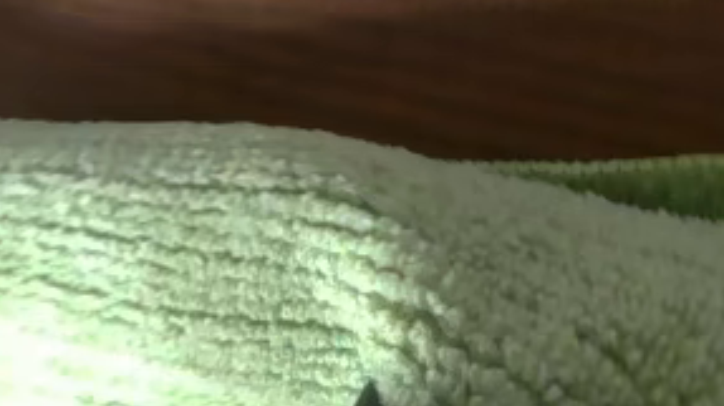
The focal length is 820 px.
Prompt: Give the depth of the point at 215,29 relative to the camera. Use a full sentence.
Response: Looking through the camera, the point at 215,29 is about 179 millimetres away.

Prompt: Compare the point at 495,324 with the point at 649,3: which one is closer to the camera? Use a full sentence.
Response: Looking at the point at 495,324 and the point at 649,3, the camera sits closer to the point at 495,324.

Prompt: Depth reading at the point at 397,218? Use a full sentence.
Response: The distance from the camera to the point at 397,218 is 103 millimetres.

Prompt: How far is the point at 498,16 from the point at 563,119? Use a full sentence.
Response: In the real scene, the point at 498,16 and the point at 563,119 are separated by 22 millimetres, point to point.

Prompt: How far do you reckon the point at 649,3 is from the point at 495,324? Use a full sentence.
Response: The estimated distance from the point at 495,324 to the point at 649,3 is 67 millimetres.

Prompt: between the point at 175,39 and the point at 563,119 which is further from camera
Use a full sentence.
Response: Measured from the camera, the farther of the point at 175,39 and the point at 563,119 is the point at 175,39.

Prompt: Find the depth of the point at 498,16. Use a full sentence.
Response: The distance from the camera to the point at 498,16 comes out to 143 millimetres.

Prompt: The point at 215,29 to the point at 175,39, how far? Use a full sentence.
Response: The distance of the point at 215,29 from the point at 175,39 is about 12 millimetres.

